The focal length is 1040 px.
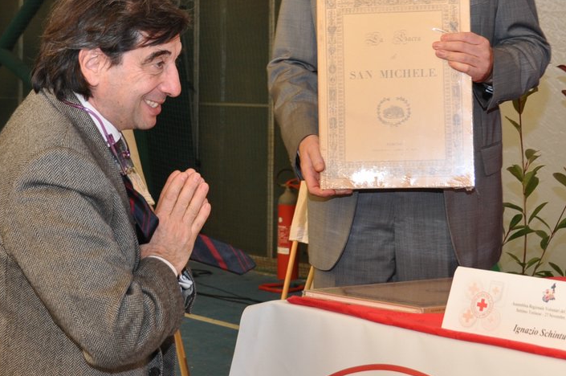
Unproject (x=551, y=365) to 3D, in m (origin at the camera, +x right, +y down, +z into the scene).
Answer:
(0.34, 0.22, 1.35)

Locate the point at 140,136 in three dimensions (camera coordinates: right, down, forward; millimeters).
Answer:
(-1216, -433, 8770)

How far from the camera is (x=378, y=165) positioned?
188cm

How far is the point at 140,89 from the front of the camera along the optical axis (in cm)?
171

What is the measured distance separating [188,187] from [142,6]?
31cm

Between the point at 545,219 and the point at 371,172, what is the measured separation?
3.05m

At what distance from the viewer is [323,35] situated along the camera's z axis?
1903mm

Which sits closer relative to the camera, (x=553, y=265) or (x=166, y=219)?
(x=166, y=219)

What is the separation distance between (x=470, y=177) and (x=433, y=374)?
1.58 ft

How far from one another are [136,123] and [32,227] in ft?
1.05

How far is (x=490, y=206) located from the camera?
79.8 inches

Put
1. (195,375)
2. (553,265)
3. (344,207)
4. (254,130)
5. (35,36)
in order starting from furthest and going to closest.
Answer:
1. (35,36)
2. (254,130)
3. (195,375)
4. (553,265)
5. (344,207)

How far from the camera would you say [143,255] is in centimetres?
166

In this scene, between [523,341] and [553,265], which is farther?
[553,265]

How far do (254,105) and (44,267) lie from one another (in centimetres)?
667

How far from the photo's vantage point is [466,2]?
1790 millimetres

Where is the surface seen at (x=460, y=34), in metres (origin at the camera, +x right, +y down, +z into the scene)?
(0.30, -0.26, 1.79)

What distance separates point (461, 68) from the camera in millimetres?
1817

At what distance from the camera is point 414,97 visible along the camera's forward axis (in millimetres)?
1865

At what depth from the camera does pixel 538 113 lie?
4528mm

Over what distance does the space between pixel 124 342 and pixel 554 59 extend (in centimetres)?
335

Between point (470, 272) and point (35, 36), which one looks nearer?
point (470, 272)

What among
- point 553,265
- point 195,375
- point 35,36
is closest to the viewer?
point 553,265
